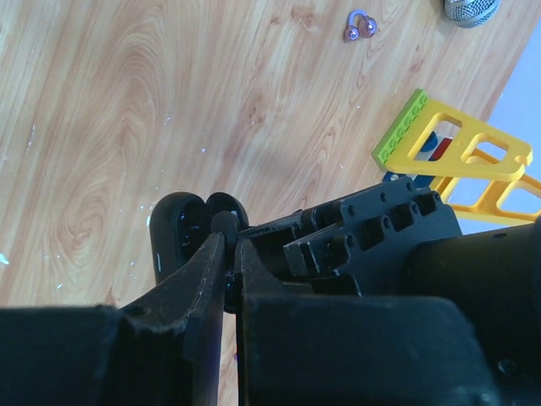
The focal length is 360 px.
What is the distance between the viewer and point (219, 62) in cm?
26.8

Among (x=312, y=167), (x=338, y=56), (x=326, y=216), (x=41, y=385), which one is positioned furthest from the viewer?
(x=312, y=167)

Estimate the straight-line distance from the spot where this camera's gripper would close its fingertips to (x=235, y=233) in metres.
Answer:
0.01

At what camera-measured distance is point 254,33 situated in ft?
0.91

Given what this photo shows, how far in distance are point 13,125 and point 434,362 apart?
0.797 ft

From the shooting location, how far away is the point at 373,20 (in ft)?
1.09

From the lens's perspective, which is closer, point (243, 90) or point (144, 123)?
point (144, 123)

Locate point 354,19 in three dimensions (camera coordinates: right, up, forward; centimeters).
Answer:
(7.6, 16.7, 33.5)

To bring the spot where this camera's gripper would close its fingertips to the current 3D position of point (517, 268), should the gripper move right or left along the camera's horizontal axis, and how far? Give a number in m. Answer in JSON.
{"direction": "right", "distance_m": 0.074}

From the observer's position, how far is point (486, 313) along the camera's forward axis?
8.9cm

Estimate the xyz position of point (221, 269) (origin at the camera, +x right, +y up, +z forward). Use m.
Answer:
(-0.015, -0.020, 0.109)

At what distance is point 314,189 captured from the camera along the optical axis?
390 mm

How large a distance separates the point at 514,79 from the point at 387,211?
59.0 centimetres

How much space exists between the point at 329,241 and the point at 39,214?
21.0cm

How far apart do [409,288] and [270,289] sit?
4.5 centimetres

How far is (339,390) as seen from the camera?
0.098ft

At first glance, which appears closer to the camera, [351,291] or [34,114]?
[351,291]

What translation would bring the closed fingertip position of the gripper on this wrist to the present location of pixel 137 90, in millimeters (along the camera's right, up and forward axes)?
(-73, 93, 89)

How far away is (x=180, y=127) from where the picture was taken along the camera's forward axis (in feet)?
0.88

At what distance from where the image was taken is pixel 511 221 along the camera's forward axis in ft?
1.23

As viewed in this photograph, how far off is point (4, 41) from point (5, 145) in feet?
0.19

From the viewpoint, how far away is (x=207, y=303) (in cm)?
8.1

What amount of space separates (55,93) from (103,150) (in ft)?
0.15

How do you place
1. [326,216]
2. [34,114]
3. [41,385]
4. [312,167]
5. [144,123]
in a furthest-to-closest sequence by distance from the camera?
[312,167]
[144,123]
[34,114]
[326,216]
[41,385]

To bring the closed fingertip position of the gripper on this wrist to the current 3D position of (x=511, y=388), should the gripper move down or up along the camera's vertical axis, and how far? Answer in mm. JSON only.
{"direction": "down", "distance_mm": 24}

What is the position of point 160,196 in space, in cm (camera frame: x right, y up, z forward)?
(-8.7, 0.5, 27.9)
